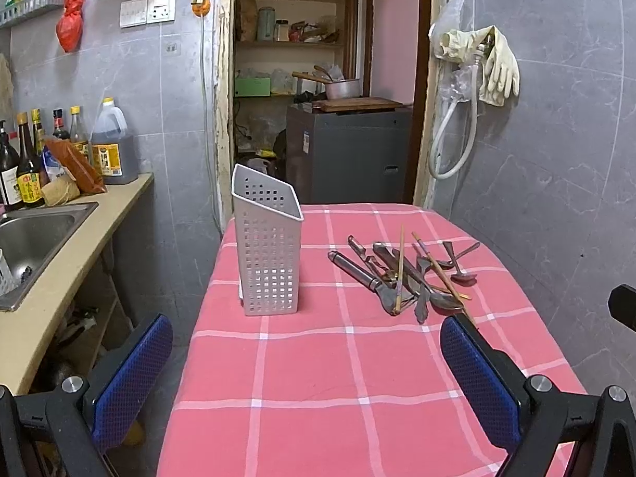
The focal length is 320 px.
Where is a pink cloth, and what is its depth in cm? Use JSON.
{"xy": [328, 419], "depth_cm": 25.5}
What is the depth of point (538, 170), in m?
0.720
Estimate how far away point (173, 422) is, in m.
0.244
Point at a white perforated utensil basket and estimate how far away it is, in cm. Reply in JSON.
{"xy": [259, 219], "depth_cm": 34.0}
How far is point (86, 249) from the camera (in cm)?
49.7
